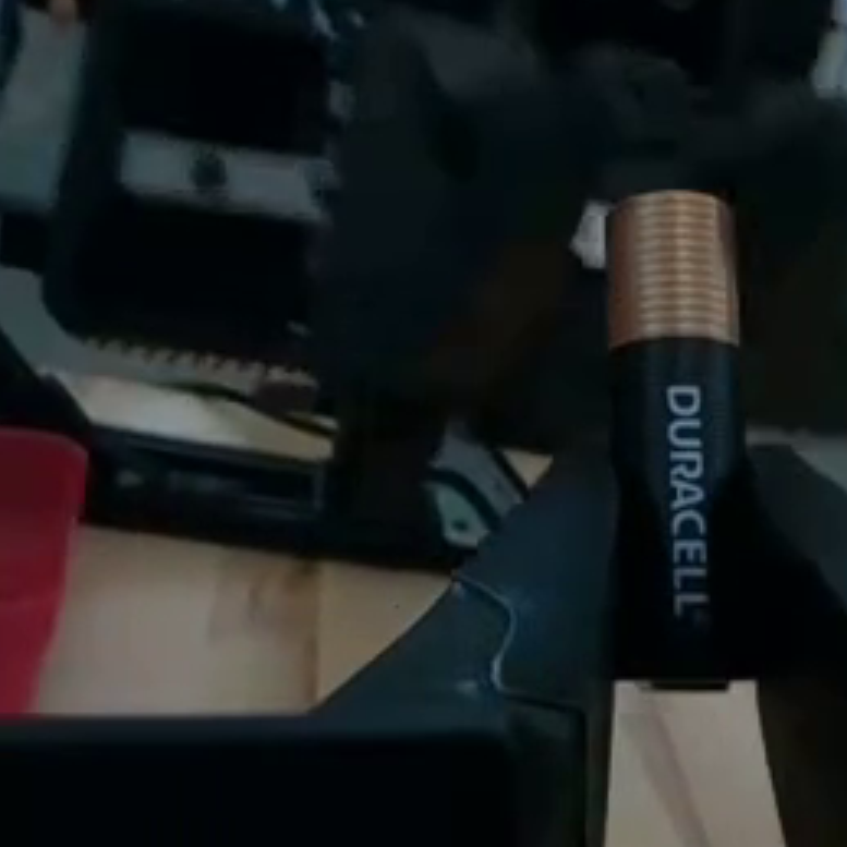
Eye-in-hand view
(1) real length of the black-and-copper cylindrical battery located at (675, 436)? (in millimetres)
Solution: around 50 millimetres
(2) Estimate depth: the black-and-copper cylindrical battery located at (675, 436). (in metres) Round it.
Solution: That's 0.10 metres.
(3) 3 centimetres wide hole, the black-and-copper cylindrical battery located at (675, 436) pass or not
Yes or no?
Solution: Yes.
